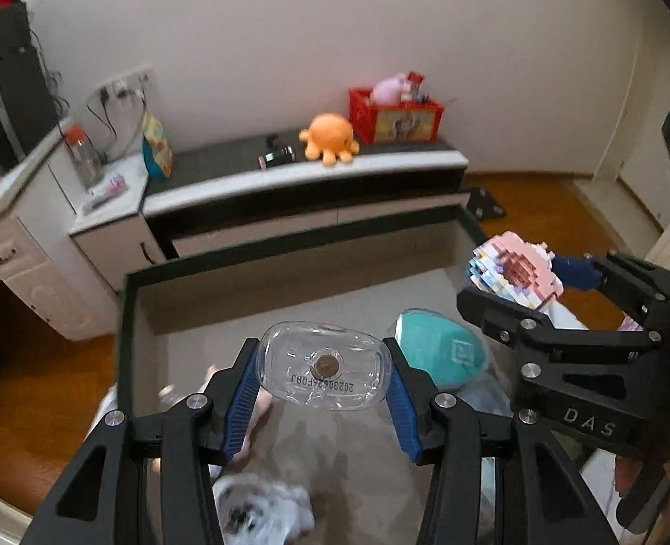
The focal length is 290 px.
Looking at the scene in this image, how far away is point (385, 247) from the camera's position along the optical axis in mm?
231

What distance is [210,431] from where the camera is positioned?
0.065m

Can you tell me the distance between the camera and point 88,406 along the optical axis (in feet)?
2.303

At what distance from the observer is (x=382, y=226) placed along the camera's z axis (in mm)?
220

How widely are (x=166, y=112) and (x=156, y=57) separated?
0.231 m

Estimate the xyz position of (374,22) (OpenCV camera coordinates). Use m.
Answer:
(0.166, -0.931, 0.781)

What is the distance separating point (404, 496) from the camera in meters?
0.141

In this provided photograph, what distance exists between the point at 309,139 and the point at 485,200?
3.589 feet

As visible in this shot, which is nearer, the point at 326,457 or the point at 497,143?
the point at 326,457

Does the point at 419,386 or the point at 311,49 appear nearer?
the point at 419,386

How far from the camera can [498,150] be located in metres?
1.460

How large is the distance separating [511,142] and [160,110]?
73.28 inches

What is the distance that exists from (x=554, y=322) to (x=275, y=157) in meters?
0.856

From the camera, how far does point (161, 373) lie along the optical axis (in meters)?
0.181

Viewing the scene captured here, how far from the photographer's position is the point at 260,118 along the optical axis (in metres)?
0.988

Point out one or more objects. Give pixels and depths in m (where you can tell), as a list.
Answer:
- clear plastic bottle (322,373)
- open dark-rimmed box (277,247): 0.201 m

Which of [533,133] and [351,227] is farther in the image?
[533,133]

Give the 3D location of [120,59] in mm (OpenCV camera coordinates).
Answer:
(-722, -738, 583)
